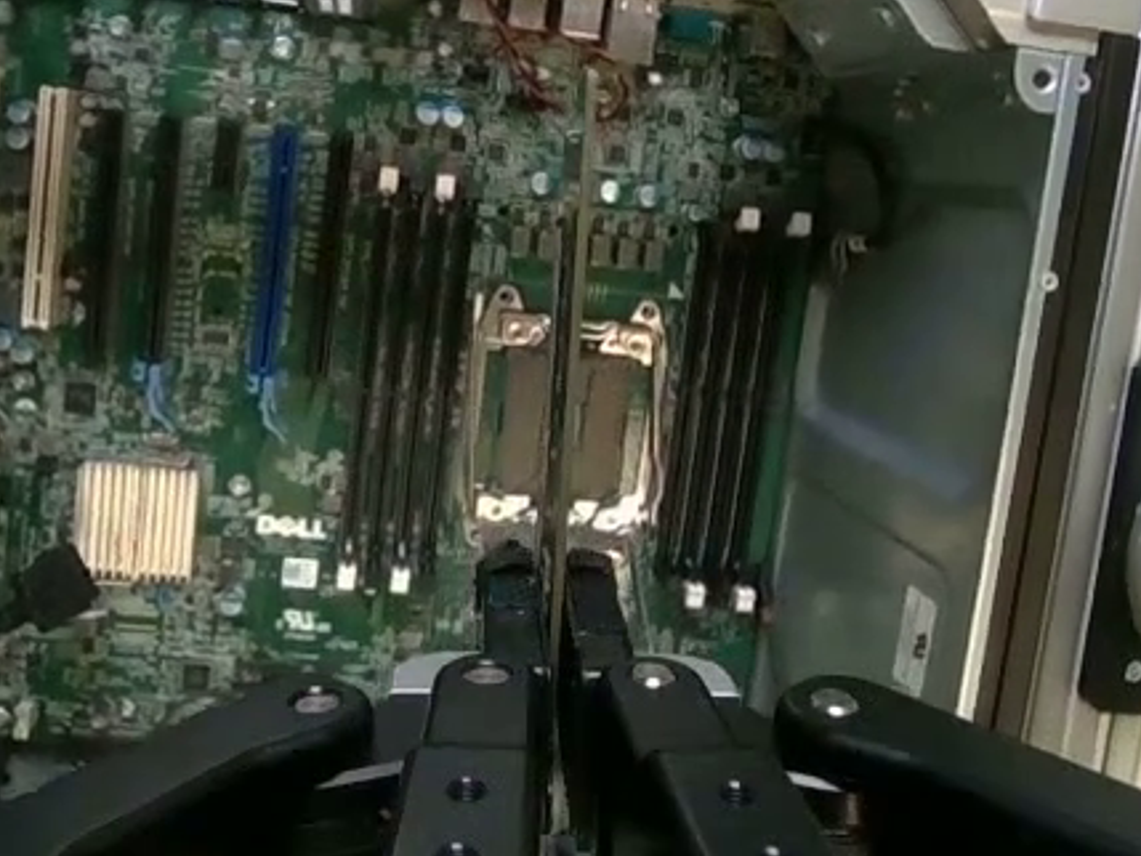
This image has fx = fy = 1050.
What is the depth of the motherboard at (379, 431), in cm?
40.8
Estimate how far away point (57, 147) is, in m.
0.366
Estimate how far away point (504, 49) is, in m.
0.392
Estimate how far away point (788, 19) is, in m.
0.354
